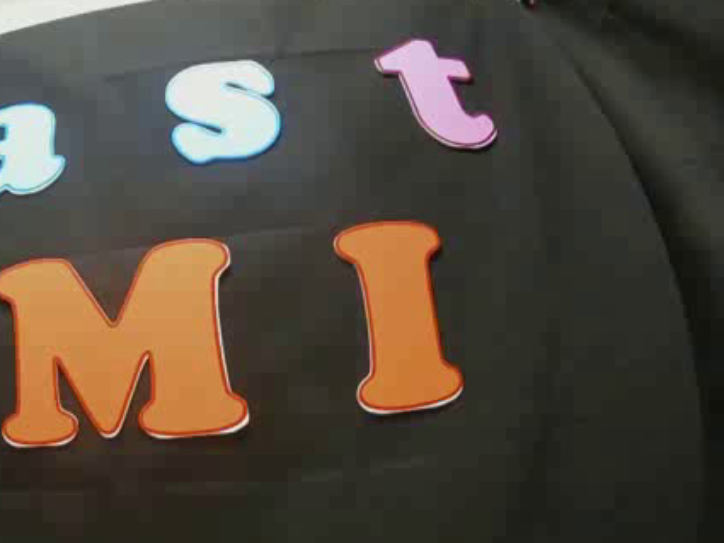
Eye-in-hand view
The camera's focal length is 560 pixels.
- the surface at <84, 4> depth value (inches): 47.6
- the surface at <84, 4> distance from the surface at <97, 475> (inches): 52.5
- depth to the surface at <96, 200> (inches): 34.2
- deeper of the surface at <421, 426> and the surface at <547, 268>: surface at <547, 268>
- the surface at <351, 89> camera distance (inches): 40.7
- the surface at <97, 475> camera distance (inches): 26.5
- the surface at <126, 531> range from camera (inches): 25.5
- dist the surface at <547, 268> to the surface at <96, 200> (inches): 30.4
